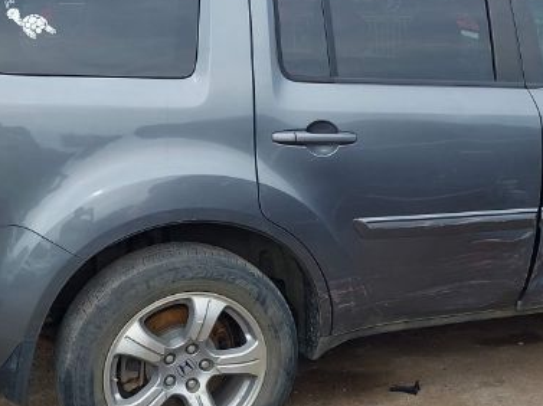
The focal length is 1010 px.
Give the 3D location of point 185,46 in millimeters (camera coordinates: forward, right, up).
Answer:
(3194, -268, 489)

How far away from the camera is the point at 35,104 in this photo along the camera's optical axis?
9.87 ft

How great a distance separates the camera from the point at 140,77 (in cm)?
314

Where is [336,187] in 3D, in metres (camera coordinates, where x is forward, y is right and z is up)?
(3.32, 0.21, 0.05)

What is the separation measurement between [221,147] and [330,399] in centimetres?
129

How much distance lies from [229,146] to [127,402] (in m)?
0.87

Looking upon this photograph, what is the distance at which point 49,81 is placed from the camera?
3.05 m

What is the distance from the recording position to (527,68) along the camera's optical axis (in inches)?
143

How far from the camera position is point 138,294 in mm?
3155

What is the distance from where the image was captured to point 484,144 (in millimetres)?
3493

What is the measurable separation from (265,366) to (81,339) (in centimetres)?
62

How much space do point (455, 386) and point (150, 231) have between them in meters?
1.54

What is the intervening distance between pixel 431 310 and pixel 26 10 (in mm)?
1720

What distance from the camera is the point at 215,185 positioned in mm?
3150

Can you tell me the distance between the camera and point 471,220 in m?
3.53

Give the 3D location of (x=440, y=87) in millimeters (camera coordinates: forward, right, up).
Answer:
(3491, 589, 406)

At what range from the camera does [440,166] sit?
11.3 feet

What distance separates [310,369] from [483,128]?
1.36m
